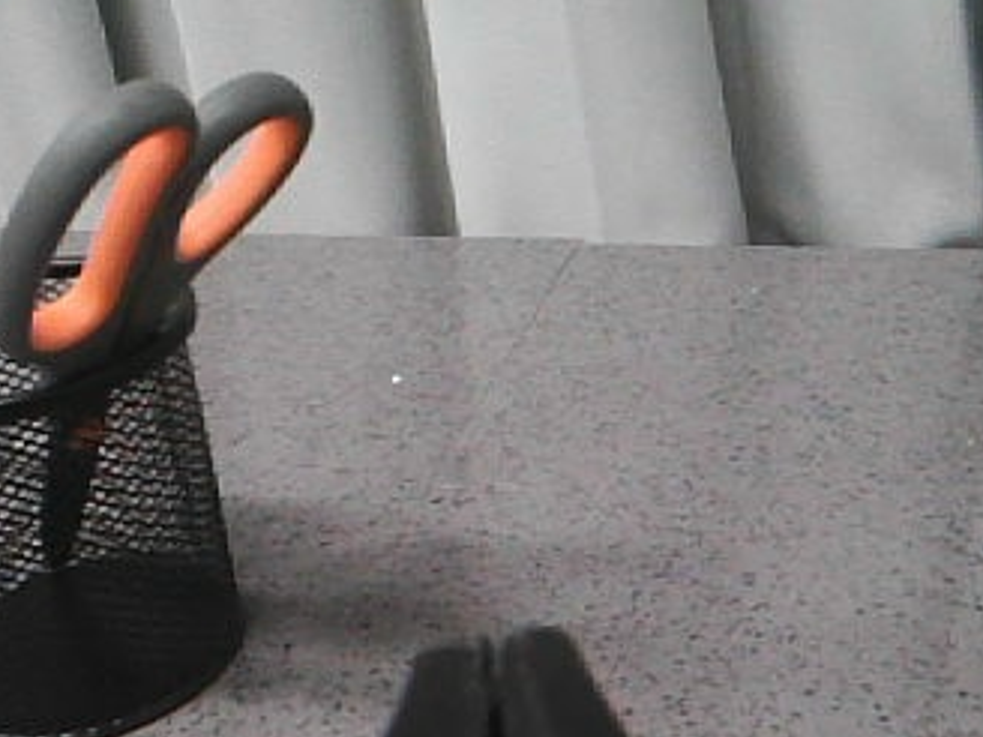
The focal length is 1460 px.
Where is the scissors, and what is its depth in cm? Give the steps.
Position in the image: (166, 229)
Opposite edges: (26, 362), (221, 86)
Span in pixels = sqrt((221 - 26)^2 + (362 - 86)^2) = 338 px
Actual span ≈ 7.2 cm
Depth = focal length * actual span / span in pixels = 1460 * 7.2 / 338 = 31.1 cm
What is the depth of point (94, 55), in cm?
69.3
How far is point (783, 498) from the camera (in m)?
0.44
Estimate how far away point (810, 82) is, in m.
0.63
